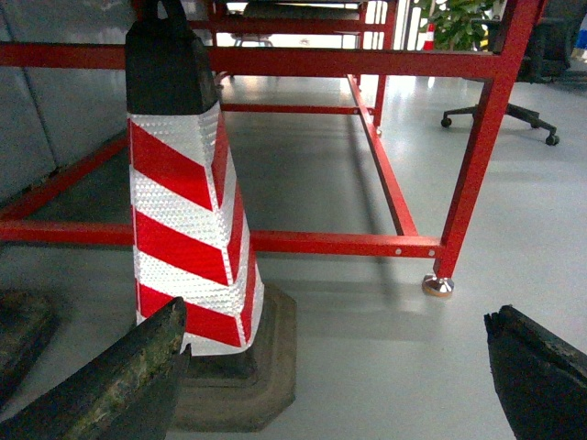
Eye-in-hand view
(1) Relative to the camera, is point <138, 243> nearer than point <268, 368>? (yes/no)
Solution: Yes.
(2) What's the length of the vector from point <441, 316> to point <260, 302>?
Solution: Approximately 46.2cm.
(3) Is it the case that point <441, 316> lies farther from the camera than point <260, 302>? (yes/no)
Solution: Yes.
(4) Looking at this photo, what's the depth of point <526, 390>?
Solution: Estimated at 8.3cm.
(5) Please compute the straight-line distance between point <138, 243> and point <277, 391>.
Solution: Somewhere around 36.4cm.
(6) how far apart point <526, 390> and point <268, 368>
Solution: Approximately 68.7cm.
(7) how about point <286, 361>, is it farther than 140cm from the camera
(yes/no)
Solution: No.
